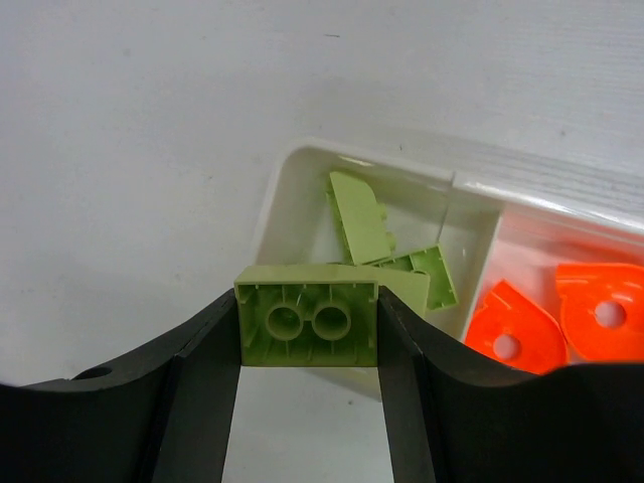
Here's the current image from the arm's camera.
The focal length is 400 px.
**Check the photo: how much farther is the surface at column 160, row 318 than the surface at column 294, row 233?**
2.4 in

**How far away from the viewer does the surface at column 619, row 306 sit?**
6.9 in

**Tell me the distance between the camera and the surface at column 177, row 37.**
10.5 in

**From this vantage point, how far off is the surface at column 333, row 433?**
9.0 in

